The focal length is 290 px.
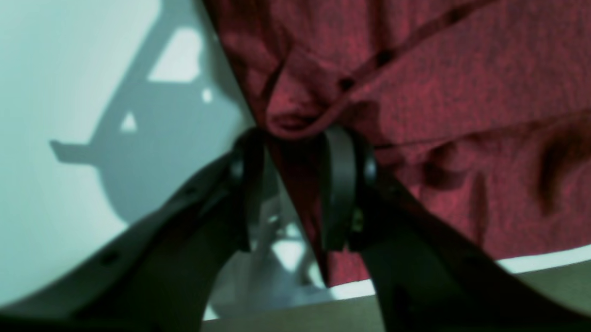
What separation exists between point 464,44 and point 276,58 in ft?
0.24

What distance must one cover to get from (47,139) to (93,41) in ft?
0.19

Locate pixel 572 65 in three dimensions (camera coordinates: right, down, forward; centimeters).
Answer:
(10.7, -3.9, 10.9)

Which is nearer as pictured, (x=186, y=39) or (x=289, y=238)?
(x=186, y=39)

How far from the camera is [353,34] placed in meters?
0.11

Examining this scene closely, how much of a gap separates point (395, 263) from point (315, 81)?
7.4cm

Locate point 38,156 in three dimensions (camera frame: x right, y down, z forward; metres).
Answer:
(-0.126, -0.005, 0.143)

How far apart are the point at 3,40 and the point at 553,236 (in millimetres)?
256

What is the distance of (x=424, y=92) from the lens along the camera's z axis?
0.12 m

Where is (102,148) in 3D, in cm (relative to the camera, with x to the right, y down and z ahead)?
(-9.1, -0.8, 13.7)

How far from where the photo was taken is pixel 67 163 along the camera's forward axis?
0.14 metres

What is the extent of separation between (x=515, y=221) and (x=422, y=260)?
0.10 metres

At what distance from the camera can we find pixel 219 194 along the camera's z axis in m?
0.09

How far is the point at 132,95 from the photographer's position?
4.86 inches

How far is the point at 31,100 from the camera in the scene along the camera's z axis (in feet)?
0.42

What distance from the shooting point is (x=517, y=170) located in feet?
0.43

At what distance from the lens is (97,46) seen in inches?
4.52

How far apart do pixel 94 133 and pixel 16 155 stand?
4.8 cm

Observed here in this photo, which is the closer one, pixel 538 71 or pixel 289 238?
pixel 538 71

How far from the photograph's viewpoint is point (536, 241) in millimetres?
135

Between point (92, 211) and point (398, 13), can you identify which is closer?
point (398, 13)
